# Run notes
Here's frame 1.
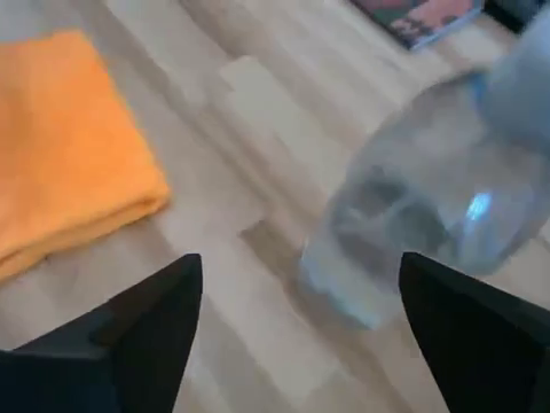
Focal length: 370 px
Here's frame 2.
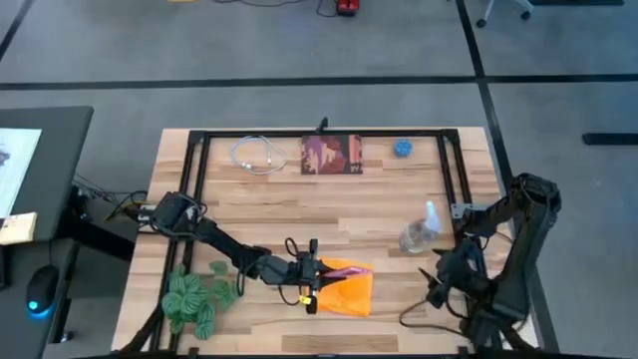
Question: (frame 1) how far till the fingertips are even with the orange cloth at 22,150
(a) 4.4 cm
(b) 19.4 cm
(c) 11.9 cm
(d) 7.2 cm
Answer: b

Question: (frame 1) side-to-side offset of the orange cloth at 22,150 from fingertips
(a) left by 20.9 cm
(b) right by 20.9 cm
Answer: a

